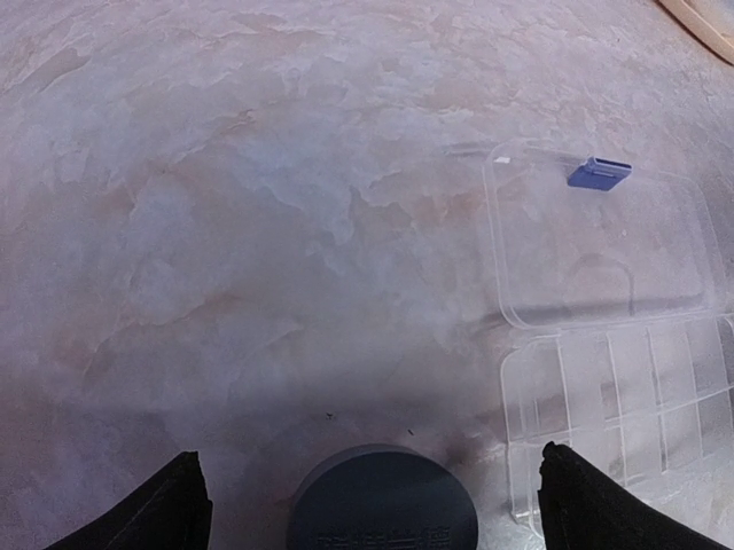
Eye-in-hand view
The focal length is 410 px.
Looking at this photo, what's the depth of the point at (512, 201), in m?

0.152 meters

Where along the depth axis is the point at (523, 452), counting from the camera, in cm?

11.9 centimeters

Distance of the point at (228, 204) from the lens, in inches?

5.3 inches

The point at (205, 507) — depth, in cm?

9.3 centimeters

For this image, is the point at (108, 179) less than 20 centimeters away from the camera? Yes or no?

yes

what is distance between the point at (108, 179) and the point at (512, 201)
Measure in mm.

158 millimeters

